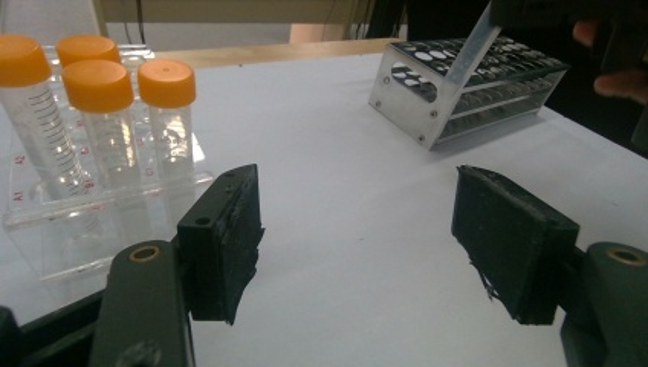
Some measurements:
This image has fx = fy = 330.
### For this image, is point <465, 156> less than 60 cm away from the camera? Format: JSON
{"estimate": true}

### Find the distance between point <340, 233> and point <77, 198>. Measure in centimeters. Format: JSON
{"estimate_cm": 16}

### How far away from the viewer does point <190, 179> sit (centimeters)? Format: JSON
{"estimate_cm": 16}

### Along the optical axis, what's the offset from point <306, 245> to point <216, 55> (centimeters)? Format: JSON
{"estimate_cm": 24}

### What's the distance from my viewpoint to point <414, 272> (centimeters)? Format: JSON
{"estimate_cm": 23}

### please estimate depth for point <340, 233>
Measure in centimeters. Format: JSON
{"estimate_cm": 24}

